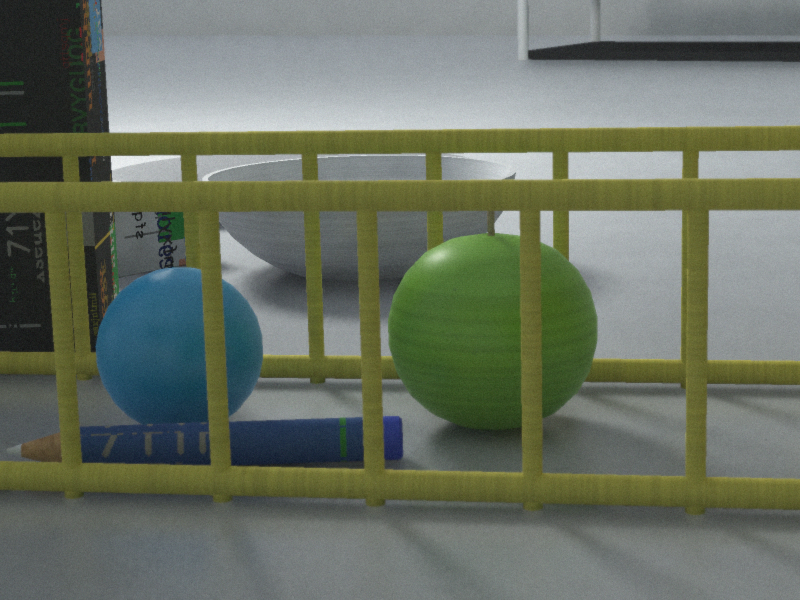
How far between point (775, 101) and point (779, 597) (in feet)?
4.624

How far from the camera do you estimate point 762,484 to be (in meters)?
0.467

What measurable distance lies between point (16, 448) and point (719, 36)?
9.072 ft

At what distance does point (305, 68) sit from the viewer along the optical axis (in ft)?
8.242

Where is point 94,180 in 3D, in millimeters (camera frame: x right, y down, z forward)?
(-126, -49, 682)

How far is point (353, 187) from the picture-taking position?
0.467 m

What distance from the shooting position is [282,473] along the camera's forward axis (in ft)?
1.604

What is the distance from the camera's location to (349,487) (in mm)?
485

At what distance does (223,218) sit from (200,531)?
372 mm

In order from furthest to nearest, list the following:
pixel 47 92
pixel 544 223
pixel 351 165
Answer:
pixel 544 223 → pixel 351 165 → pixel 47 92

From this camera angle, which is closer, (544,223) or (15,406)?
(15,406)

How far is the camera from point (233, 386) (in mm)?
549

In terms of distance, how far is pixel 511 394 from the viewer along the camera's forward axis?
1.753 ft

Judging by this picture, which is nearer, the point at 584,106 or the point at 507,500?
the point at 507,500

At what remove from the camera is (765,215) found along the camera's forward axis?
1.002 meters

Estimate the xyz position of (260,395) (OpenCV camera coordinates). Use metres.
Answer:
(-0.052, 0.036, 0.615)

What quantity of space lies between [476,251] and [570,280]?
3.2 cm
